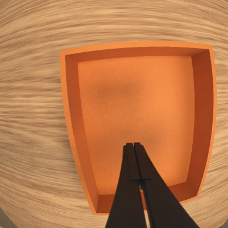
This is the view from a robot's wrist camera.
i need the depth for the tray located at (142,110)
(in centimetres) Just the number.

14.3

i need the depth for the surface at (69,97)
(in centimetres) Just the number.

10.8

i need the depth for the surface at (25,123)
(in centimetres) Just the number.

15.6

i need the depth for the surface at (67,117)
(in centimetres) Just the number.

10.9

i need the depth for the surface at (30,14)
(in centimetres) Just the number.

12.0

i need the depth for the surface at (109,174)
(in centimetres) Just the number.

16.4

